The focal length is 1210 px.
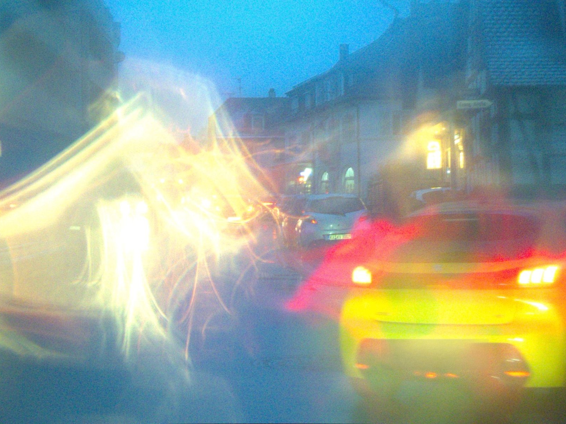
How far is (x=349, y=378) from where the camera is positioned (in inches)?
311

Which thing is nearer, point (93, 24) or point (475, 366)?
point (475, 366)

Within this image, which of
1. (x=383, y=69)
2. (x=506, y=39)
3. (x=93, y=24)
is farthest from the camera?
(x=383, y=69)

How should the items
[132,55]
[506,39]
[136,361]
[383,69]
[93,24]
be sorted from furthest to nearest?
[383,69]
[132,55]
[93,24]
[506,39]
[136,361]

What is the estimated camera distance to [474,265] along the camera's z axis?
301 inches

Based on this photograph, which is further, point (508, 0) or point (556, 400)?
point (508, 0)

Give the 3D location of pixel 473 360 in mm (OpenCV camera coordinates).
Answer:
(1174, 908, 7496)

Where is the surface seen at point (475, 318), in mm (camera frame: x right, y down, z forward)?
(1193, 655, 7536)

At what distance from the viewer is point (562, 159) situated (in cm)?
2873

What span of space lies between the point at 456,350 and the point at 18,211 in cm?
3893

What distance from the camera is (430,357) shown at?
763 centimetres

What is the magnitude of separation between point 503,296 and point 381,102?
2716 inches

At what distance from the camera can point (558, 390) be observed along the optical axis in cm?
734

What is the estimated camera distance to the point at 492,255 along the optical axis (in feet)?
24.9

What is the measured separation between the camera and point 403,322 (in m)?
7.71

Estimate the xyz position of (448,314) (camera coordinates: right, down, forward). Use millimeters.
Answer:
(1036, 637, 7611)

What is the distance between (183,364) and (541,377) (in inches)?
165

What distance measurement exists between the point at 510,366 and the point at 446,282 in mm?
676

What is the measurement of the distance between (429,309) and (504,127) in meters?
22.6

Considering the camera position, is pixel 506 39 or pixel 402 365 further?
pixel 506 39

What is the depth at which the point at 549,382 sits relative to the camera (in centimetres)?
734

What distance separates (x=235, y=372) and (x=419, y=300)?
10.1 feet

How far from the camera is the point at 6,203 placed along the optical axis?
129 ft
